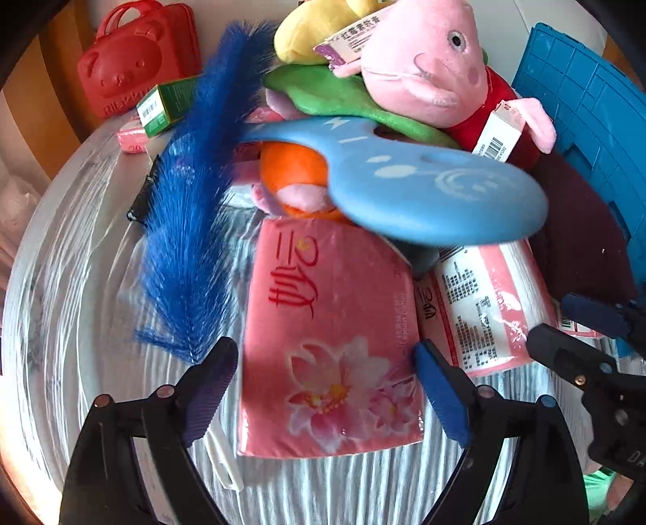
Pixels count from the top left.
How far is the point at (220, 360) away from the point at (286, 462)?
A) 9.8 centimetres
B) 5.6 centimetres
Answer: A
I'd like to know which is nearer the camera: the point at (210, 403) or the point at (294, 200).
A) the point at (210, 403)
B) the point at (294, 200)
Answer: A
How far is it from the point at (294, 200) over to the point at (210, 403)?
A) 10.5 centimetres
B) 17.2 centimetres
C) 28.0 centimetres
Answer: A
